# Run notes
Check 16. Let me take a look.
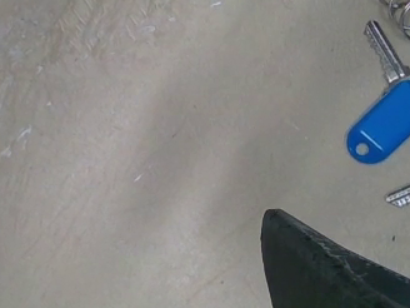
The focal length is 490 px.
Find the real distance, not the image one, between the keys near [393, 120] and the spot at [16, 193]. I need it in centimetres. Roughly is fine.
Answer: 21
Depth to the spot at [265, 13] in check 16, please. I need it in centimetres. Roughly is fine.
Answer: 26
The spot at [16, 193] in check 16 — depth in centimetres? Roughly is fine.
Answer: 28
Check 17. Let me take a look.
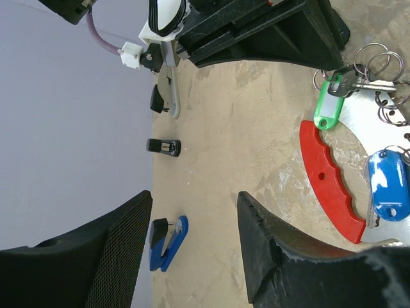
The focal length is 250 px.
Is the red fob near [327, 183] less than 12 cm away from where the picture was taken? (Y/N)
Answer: N
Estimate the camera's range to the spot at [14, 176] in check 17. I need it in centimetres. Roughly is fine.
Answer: 53
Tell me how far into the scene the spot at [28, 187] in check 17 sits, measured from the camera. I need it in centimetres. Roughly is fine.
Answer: 54
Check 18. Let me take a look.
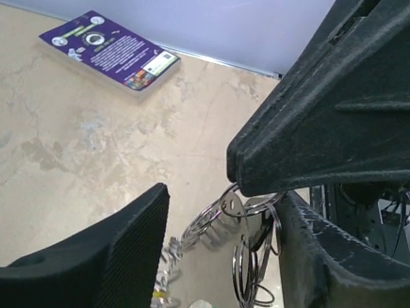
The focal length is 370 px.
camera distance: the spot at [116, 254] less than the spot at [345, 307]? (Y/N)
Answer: N
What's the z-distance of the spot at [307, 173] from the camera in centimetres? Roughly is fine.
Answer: 11
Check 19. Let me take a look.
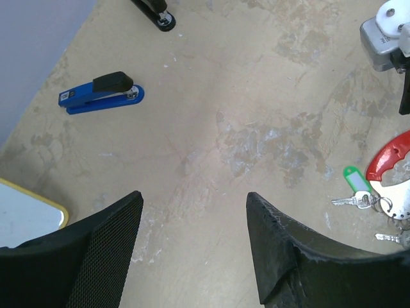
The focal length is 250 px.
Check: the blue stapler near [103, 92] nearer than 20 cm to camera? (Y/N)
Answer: N
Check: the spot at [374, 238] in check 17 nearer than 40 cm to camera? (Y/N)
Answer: Y
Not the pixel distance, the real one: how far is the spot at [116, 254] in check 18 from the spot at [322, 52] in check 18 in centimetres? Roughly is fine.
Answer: 8
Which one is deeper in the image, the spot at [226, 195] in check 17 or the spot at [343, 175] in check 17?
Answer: spot at [226, 195] in check 17
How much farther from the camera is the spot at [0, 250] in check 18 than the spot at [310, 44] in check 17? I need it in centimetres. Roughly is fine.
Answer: 25
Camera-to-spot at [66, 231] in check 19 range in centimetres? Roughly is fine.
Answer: 8
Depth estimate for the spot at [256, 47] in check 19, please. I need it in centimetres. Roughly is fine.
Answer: 45
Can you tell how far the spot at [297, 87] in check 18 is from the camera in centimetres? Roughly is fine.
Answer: 11
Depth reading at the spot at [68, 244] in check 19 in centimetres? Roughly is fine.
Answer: 7
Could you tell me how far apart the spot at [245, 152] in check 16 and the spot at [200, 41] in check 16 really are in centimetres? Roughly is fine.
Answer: 6
